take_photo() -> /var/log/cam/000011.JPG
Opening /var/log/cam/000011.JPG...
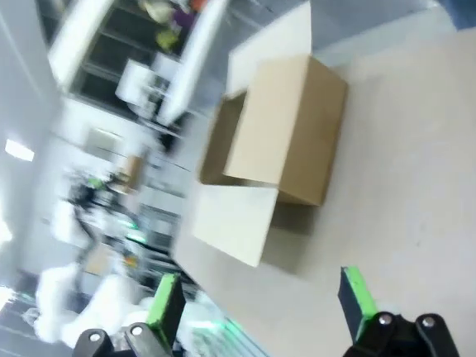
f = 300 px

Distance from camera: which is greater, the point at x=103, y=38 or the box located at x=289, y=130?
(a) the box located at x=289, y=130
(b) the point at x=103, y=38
(b)
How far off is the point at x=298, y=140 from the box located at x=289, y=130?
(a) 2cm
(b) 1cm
(a)
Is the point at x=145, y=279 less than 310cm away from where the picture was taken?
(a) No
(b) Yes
(b)
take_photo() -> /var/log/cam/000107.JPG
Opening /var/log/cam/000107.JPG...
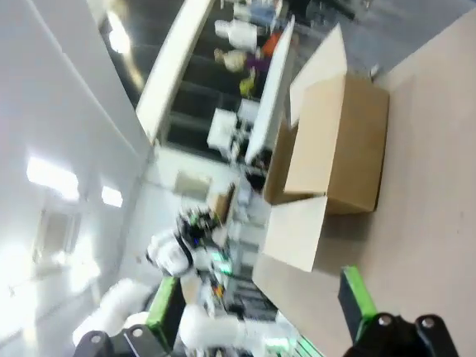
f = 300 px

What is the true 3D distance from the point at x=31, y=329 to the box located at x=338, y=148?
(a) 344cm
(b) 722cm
(a)
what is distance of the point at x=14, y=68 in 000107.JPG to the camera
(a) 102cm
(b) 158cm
(b)
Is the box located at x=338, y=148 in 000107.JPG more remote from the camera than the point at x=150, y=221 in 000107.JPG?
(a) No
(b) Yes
(a)
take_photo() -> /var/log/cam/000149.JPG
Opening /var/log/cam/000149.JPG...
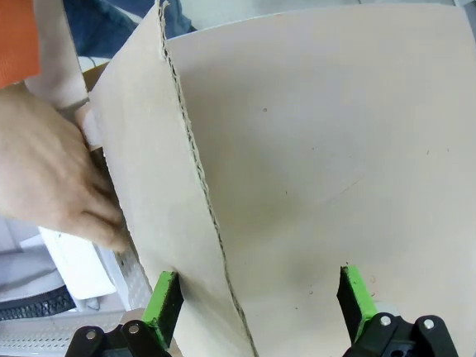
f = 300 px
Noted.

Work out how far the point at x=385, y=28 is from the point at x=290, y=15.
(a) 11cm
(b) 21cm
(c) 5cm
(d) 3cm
(a)
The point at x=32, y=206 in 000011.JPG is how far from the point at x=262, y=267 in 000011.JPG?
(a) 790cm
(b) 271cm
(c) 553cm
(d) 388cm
(c)
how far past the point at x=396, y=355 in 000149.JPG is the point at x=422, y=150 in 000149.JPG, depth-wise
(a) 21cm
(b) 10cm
(a)
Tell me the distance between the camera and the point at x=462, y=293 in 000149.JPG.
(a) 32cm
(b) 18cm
(a)
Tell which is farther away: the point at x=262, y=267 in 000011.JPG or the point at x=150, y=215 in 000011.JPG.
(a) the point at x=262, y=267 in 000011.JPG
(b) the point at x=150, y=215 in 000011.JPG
(b)
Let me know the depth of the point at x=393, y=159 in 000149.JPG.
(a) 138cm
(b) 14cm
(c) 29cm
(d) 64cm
(c)
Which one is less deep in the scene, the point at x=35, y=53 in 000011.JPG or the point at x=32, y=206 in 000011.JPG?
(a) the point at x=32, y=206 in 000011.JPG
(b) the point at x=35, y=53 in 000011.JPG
(b)
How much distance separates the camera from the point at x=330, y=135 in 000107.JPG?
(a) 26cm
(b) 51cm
(b)
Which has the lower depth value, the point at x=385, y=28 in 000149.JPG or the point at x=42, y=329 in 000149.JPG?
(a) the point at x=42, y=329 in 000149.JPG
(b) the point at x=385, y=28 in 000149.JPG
(b)
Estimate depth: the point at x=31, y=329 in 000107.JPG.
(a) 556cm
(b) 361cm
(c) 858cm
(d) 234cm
(d)
